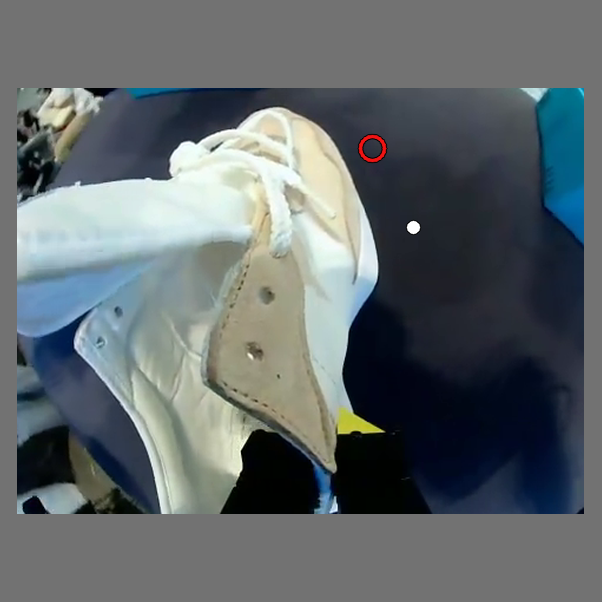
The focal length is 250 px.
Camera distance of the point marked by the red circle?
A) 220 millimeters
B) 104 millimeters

A) 220 millimeters

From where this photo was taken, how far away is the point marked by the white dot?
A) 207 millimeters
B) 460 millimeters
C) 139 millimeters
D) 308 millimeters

A) 207 millimeters

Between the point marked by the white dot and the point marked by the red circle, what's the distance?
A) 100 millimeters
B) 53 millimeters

A) 100 millimeters

